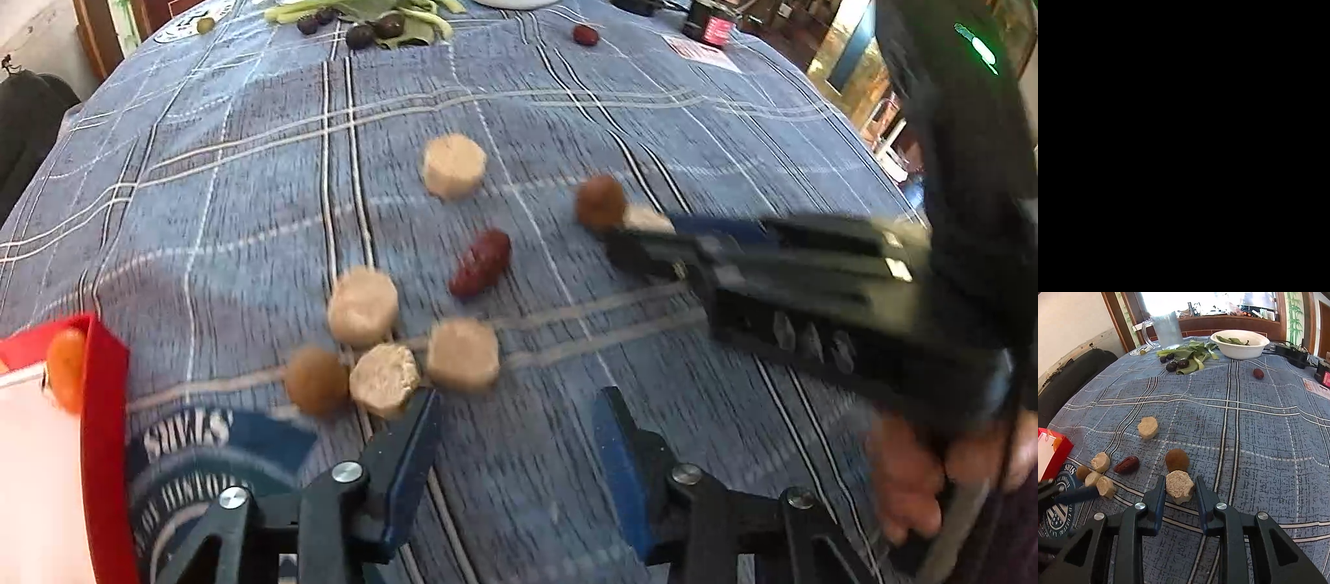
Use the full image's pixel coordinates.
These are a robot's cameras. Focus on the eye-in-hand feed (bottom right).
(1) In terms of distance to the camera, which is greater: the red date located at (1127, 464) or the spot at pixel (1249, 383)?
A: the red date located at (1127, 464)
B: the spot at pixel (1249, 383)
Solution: B: the spot at pixel (1249, 383)
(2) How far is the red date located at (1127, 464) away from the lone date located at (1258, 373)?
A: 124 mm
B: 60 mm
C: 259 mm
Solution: C: 259 mm
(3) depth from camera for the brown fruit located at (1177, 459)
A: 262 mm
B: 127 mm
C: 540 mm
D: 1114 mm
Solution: B: 127 mm
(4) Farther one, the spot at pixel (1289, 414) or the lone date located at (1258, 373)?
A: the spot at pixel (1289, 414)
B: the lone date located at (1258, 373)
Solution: B: the lone date located at (1258, 373)
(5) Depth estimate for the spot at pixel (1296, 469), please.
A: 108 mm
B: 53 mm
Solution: A: 108 mm
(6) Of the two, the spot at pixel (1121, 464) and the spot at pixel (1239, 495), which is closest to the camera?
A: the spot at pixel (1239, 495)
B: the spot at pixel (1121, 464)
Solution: A: the spot at pixel (1239, 495)
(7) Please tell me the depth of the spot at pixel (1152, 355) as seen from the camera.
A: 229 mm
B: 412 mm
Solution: B: 412 mm
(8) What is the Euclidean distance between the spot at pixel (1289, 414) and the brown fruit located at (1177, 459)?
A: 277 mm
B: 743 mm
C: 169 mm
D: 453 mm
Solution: C: 169 mm
